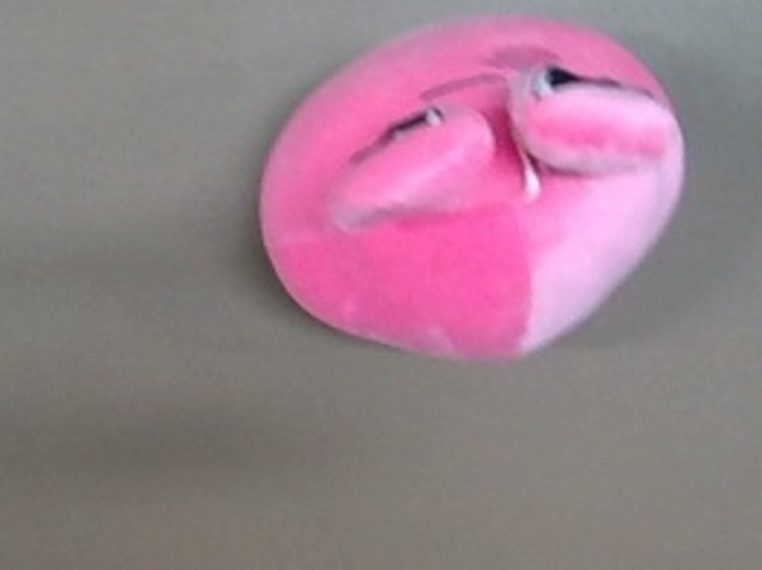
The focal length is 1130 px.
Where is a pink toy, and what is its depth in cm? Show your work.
Pixel: (392, 244)
Edge pixels: (262, 188), (679, 188)
Size in the image = 679 - 262 = 417 px
True size ≈ 18.2 cm
Distance from the camera = focal length × true size / size in the image = 1130 × 18.2 / 417 = 49.3 cm
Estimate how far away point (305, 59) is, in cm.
57.2
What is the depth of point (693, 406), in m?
0.592
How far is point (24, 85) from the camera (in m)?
0.589
